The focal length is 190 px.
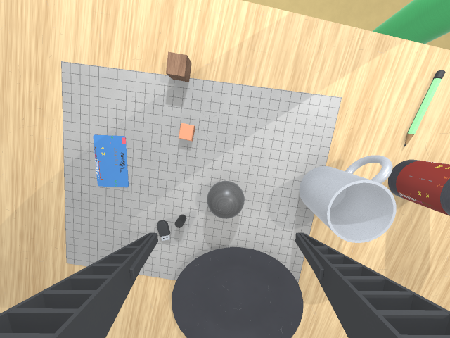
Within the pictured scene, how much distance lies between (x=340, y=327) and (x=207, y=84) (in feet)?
1.607

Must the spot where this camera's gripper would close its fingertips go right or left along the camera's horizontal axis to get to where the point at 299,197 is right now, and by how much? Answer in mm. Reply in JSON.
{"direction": "right", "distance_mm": 121}

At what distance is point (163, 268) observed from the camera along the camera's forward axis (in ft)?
1.127

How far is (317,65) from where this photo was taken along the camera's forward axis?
0.893 ft

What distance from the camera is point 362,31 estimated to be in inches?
10.31

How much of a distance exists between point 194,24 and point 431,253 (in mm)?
527

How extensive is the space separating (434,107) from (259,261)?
35.2 cm

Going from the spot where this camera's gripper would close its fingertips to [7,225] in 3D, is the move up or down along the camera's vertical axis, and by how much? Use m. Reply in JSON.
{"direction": "down", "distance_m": 0.054}

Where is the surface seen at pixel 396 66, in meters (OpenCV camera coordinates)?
(0.245, -0.146, 0.267)

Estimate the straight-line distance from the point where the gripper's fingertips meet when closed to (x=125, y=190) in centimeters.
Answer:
25.2

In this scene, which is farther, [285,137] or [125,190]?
[125,190]

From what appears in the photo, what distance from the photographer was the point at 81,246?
0.343 meters

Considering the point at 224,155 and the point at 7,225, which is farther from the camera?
the point at 7,225

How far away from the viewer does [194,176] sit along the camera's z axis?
31.0cm

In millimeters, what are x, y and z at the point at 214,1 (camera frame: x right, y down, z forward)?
(-15, -236, 264)

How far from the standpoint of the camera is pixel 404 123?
11.04 inches

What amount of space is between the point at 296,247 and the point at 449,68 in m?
0.343

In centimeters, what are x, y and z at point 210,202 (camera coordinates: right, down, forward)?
(-2.0, 4.7, 26.6)

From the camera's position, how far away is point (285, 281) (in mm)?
321

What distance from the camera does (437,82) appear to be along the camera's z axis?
0.261 m

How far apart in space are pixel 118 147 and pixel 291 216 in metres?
0.307

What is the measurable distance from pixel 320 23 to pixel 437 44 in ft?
4.618

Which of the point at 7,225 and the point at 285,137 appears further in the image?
the point at 7,225

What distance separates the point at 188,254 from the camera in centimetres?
33.6

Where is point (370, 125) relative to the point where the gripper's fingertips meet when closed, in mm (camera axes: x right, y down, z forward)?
(219, -115, 148)
